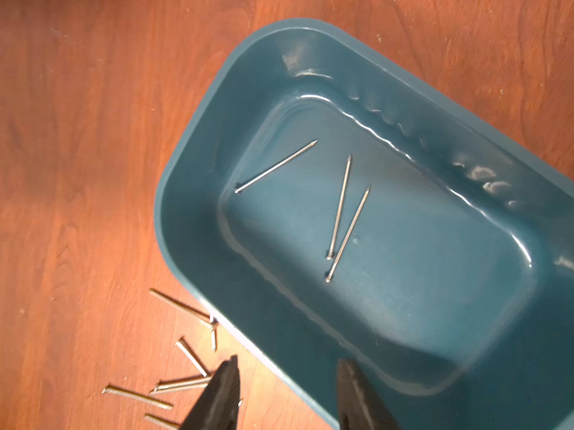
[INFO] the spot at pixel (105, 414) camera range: 0.273 m
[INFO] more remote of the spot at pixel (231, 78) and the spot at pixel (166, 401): the spot at pixel (166, 401)
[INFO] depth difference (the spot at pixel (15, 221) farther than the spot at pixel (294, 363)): 0.125 m
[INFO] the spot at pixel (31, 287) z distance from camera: 0.288 m
